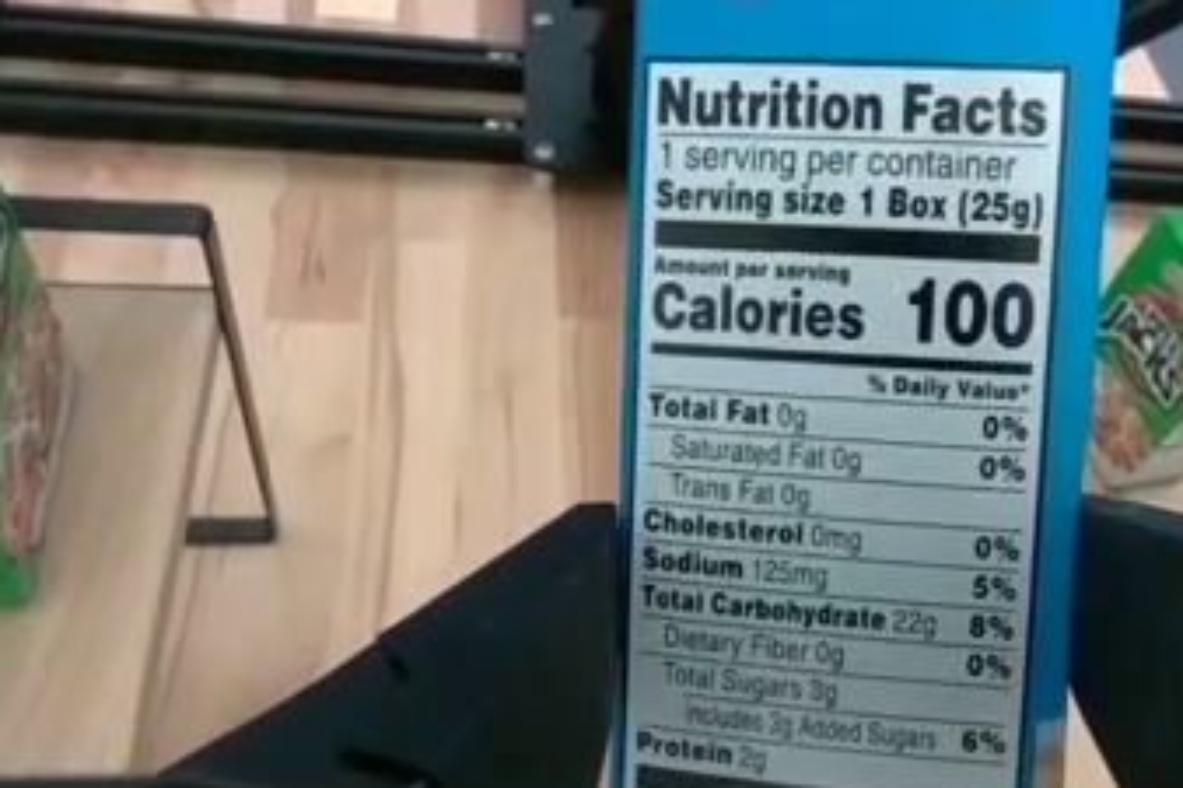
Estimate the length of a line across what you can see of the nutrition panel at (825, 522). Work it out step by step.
Physical size: about 3.6 cm
Endpoints: (632, 514), (1035, 532)
Size in pixels = sqrt((1035 - 632)^2 + (532 - 514)^2) = 403 px
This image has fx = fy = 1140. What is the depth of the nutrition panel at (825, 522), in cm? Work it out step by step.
Depth = focal length * physical size / size in pixels = 1140 * 3.6 / 403 = 10.2 cm
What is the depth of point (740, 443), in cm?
10.2
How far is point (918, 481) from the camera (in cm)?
10.0
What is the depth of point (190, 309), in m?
0.321
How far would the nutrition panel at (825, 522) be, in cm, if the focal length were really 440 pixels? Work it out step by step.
Depth = focal length * physical size / size in pixels = 440 * 3.6 / 403 = 3.9 cm
